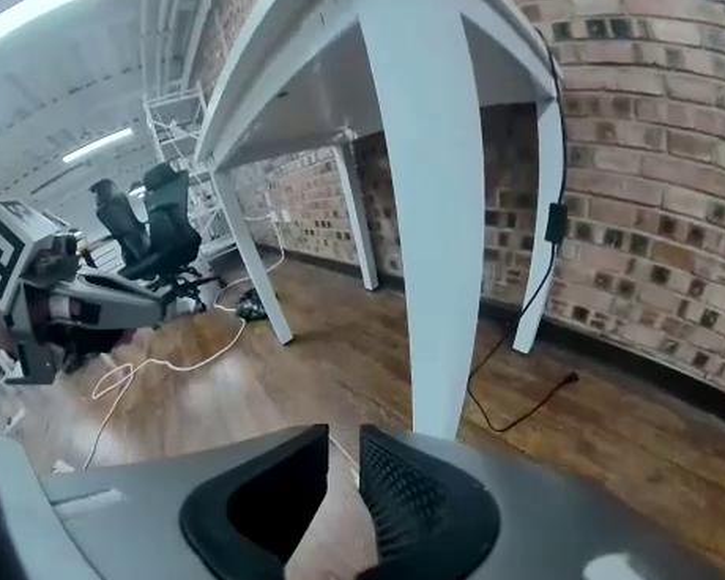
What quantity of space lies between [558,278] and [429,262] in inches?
25.51

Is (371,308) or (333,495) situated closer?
(333,495)

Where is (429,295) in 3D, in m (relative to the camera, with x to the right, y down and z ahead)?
(0.054, 0.004, 0.191)

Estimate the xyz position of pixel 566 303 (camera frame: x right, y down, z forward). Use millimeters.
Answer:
(597, 29, 583)

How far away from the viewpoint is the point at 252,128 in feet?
1.130

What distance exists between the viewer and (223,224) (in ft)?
9.546

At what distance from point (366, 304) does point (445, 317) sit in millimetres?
903

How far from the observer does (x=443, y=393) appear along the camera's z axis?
0.759 ft

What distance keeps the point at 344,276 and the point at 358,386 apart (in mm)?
831

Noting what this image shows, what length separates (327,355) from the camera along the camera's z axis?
2.725ft

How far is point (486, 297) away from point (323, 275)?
3.269ft

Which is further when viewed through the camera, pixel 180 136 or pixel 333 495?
pixel 180 136

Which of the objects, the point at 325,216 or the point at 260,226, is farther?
the point at 260,226

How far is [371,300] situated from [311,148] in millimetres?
689

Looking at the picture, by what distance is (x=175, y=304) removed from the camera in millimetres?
1617

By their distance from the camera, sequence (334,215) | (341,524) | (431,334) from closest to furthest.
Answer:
(431,334), (341,524), (334,215)

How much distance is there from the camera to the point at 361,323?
96.6 cm

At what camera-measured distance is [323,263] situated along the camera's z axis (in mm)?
1575

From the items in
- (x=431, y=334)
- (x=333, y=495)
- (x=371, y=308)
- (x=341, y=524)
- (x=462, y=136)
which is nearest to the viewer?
(x=462, y=136)

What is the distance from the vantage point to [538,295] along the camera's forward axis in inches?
22.09

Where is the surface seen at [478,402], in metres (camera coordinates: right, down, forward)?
(0.309, 0.291, 0.557)

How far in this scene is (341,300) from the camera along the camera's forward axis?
1168mm

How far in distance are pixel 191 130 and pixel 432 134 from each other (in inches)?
144.10
